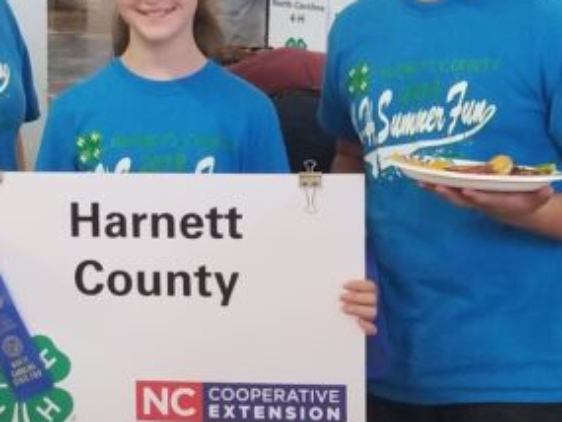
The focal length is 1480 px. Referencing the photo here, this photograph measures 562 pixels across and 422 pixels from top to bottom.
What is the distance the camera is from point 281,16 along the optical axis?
4671 millimetres

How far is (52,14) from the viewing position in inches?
530

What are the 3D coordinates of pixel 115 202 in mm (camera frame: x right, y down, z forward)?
(-245, -13, 2171)

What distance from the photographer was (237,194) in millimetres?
2168

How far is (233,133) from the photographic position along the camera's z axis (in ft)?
7.56

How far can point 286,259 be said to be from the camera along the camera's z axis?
7.22 ft

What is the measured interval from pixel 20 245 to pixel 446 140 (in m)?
0.65

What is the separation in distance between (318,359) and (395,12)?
0.54 metres

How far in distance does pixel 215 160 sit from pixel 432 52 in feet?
1.22

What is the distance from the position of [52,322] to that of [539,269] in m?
0.73

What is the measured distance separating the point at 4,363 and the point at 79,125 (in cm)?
39

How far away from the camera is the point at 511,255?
2.20 metres

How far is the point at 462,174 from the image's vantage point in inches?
78.8

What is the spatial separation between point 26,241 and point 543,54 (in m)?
0.80

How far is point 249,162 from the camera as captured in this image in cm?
233

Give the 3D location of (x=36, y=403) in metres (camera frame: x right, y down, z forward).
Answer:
(-0.37, 0.29, 2.23)

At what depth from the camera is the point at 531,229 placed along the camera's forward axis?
2164mm

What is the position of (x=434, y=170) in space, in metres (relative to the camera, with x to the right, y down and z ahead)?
(0.21, -0.06, 2.02)
